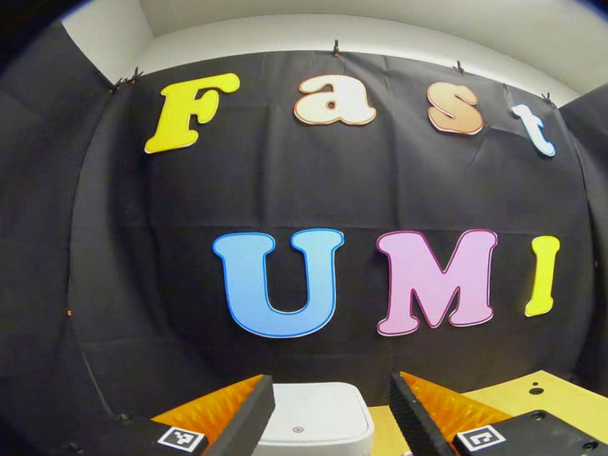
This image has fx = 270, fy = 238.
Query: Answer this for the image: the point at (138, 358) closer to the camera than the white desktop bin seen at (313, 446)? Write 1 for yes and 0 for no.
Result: 0
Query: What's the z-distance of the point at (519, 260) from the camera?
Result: 62.0 cm
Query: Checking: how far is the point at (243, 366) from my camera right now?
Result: 66.0 cm
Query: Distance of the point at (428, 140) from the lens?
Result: 67.4 cm
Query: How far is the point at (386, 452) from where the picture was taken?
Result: 39.5 cm
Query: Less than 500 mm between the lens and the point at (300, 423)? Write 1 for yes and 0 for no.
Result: 1
